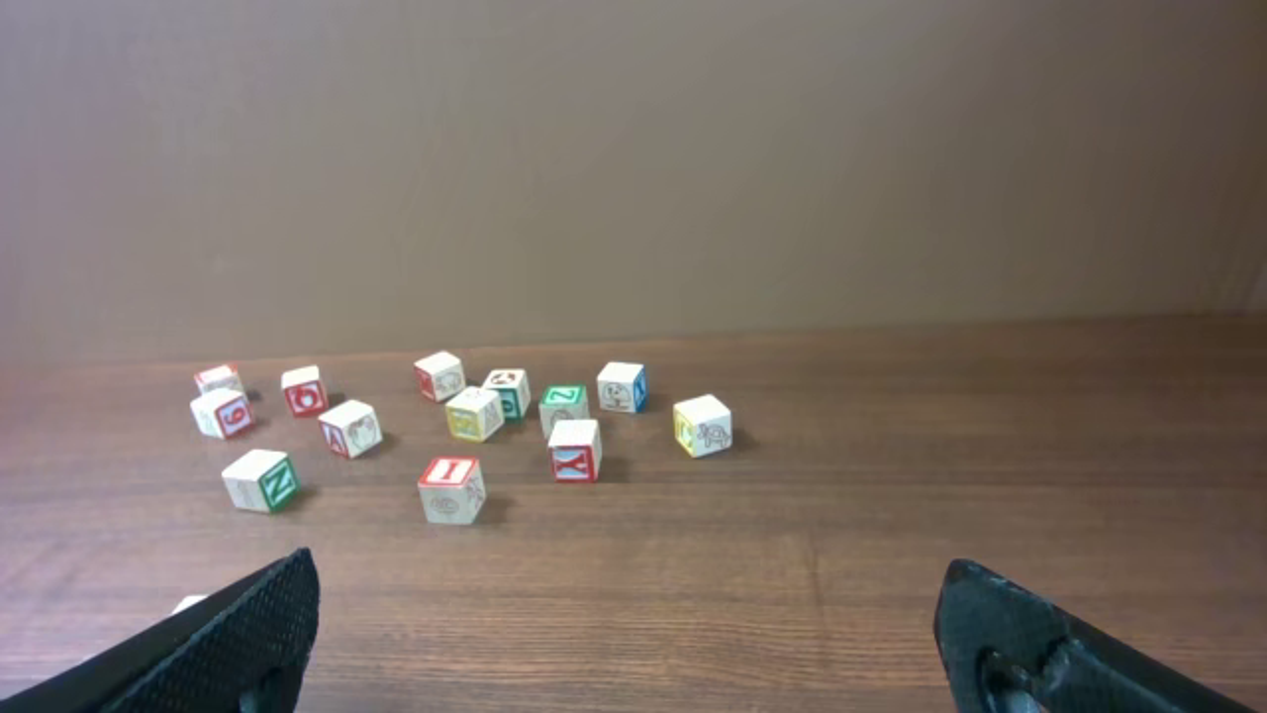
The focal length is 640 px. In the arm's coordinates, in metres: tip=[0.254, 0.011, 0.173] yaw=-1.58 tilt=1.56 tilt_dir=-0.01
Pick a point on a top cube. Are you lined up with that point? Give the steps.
Top cube: pixel (622, 377)
Going straight down, the gripper lands: below the image
Error right in the image ≈ -0.016 m
Error up in the image ≈ 0.374 m
Image right, in the arm's axes = (cos(yaw), sin(yaw)) = (cos(-1.58), sin(-1.58)) = (-0.009, -1.000)
Image up, in the arm's axes = (-sin(yaw), cos(yaw)) = (1.000, -0.009)
Move = error right · image right + error up · image up = -0.016 · (-0.009, -1.000) + 0.374 · (1.000, -0.009) = (0.374, 0.013) m
Target = tip + move = (0.254, 0.011) + (0.374, 0.013) = (0.628, 0.024) m
Length of the move = √(0.374² + 0.013²) = 0.374 m
Lined up (within 0.02 m)? 0.374 ≥ 0.02, so no
